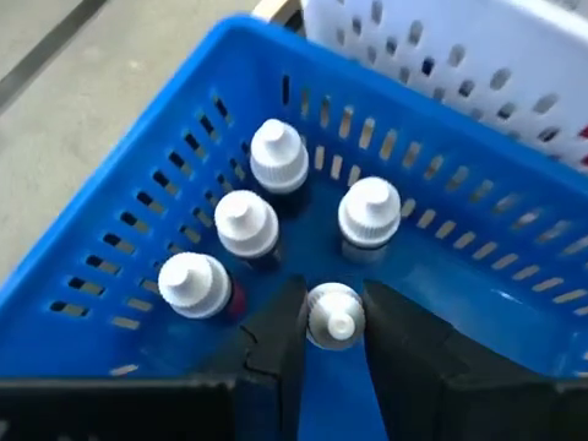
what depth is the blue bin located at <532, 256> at About 116 mm.
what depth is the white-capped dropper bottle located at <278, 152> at About 107 mm.
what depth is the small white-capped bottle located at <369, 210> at About 101 mm.
